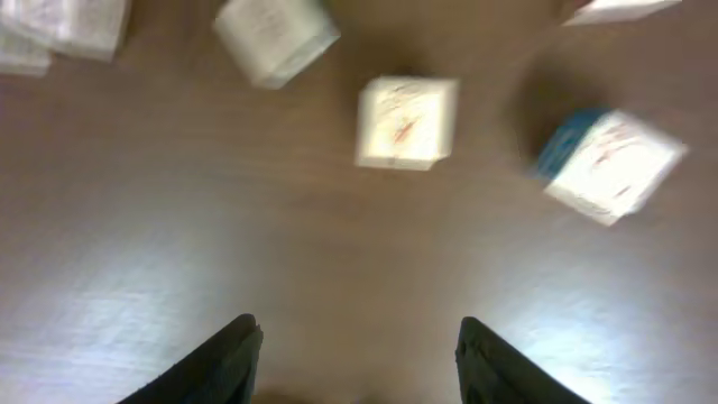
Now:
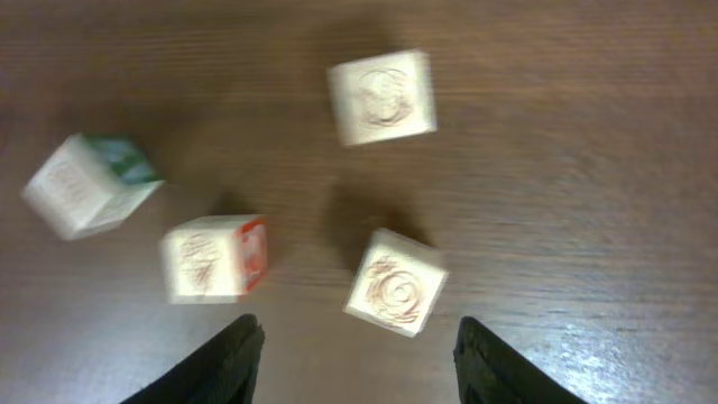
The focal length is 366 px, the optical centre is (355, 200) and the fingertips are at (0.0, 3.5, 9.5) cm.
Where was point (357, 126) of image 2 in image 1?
out of view
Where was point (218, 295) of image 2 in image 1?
[413, 159]
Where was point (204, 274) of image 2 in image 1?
[403, 133]
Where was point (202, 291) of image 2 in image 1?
[397, 152]
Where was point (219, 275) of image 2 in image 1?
[420, 135]
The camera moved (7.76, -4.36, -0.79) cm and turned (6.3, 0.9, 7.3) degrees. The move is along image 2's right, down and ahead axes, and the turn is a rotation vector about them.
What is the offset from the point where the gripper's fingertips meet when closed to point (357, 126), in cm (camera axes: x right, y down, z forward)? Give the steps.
Same point in image 1: out of view, so can't triangulate
Depth by eye ≈ 13.8 cm
Right of the camera = (x - centre x) * depth / focal length = (357 - 355) * 13.8 / 366 = 0.1 cm
Down from the camera = (y - centre y) * depth / focal length = (126 - 200) * 13.8 / 366 = -2.8 cm
Offset = (right, down, depth) - fingertips = (0.1, -2.8, 13.8) - (0.0, 3.5, 9.5) = (0.1, -6.3, 4.3) cm
Would the fingertips close on that exact spot? no
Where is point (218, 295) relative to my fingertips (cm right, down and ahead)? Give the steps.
Same point in image 1: (413, 159)
Lens distortion: small
Corrected for the turn = (413, 159) rotated by (-6.3, -0.9, -7.3) degrees = (404, 193)
Parallax in x = 404 - 218 = 186 px
Pixels from centre = 404 - 355 = 49 px
Depth = (focal length * move right - pixels from centre * move ahead) / parallax = (366 * 7.76 - 49 * (-0.79)) / 186 = (2840.16 - (-38.71)) / 186 = 2878.87 / 186 = 15.5 cm
Right of the camera = (x - centre x) * depth / focal length = (218 - 355) * 15.5 / 366 = -5.8 cm
Down from the camera = (y - centre y) * depth / focal length = (295 - 200) * 15.5 / 366 = 4.0 cm
Offset = (right, down, depth) - fingertips = (-5.8, 4.0, 15.5) - (0.0, 3.5, 9.5) = (-5.8, 0.5, 6.0) cm
Would the fingertips close on that exact spot? no
